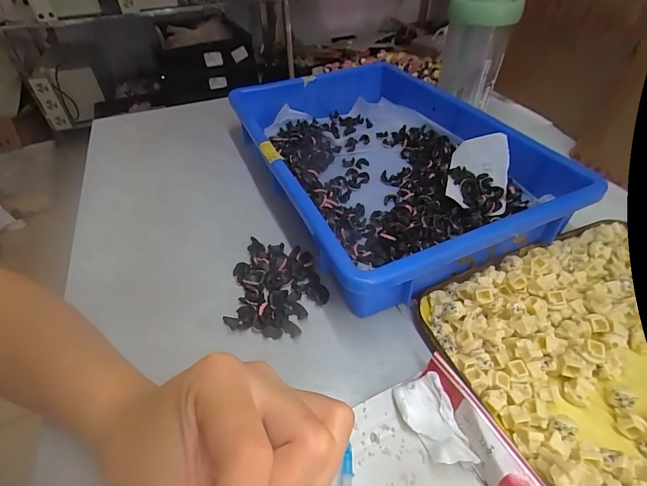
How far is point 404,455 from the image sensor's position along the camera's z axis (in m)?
0.209

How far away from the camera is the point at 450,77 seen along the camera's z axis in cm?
48.3

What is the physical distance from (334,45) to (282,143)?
2389 mm

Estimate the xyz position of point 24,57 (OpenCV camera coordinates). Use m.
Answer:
(-1.511, -0.934, 1.760)

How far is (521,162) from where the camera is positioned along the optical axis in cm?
34.9

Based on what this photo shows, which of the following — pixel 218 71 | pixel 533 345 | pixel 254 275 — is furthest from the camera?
pixel 218 71

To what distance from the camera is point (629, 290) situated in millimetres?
275

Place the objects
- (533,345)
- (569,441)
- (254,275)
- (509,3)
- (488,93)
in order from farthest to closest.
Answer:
(488,93), (509,3), (254,275), (533,345), (569,441)

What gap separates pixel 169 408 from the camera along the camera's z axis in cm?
13.8

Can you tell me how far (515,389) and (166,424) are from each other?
0.205m

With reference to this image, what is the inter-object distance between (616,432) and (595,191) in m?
0.178

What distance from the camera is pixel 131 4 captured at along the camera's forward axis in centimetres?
160.0

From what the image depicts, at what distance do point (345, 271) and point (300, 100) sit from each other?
1.185 ft

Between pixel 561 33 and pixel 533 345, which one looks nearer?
pixel 533 345

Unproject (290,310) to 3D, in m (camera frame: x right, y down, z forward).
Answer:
(-0.026, 0.055, 0.284)

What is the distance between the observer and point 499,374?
0.229 metres

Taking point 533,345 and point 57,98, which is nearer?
point 533,345

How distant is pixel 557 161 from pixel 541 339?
182mm

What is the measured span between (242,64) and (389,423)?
164.9 centimetres

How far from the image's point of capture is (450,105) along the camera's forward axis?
16.49 inches

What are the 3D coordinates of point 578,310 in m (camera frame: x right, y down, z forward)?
(0.194, 0.051, 0.264)

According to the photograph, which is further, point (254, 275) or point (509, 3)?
point (509, 3)

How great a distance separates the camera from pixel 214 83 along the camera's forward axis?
5.454 feet
